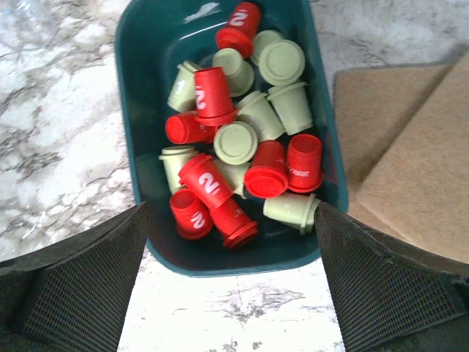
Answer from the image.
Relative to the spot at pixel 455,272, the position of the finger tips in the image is higher.
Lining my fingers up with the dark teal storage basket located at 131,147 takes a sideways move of 8.1 centimetres to the left.
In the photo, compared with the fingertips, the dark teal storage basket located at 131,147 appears higher.
